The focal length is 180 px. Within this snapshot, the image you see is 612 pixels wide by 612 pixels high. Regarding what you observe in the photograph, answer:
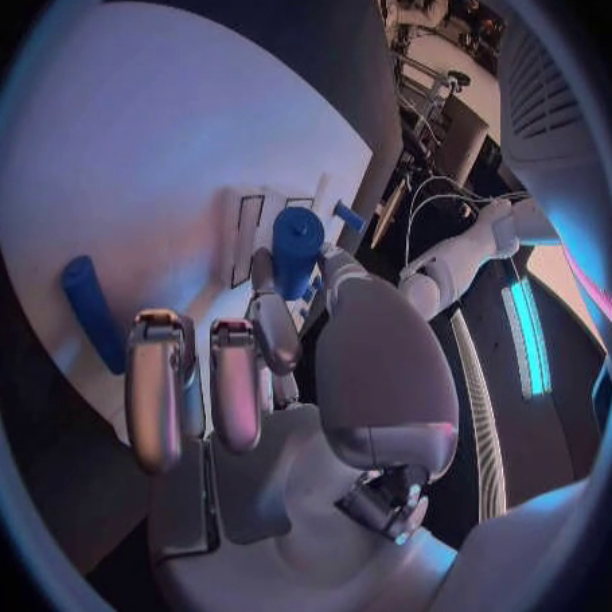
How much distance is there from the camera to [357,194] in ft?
0.982

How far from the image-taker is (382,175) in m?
0.412

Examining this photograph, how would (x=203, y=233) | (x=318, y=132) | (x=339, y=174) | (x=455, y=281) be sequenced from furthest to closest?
(x=455, y=281), (x=339, y=174), (x=318, y=132), (x=203, y=233)

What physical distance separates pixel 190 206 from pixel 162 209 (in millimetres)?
15

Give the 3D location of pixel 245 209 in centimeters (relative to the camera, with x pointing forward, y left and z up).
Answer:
(9.3, 3.4, 4.4)

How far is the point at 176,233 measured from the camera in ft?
0.245

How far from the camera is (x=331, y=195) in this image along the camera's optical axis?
205 millimetres

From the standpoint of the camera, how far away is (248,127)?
2.96 inches

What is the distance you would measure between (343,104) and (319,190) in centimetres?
7.5

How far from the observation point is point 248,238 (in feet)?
0.362

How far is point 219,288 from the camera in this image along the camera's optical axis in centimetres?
12.5

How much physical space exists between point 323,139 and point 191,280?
140 millimetres

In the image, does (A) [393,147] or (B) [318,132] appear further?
(A) [393,147]

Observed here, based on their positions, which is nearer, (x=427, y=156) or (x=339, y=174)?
(x=339, y=174)

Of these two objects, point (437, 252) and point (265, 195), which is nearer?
point (265, 195)

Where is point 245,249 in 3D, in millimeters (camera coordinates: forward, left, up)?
(114, 40, 30)

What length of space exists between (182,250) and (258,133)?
0.068 meters

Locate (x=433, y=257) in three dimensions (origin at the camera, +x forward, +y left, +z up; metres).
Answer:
(0.336, -0.281, 0.084)

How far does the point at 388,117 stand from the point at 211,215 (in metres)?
0.331

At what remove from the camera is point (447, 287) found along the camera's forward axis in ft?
1.042

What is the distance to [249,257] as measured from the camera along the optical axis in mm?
122

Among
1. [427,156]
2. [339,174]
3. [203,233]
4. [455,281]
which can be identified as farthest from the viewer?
[427,156]

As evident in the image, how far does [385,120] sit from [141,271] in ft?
1.179
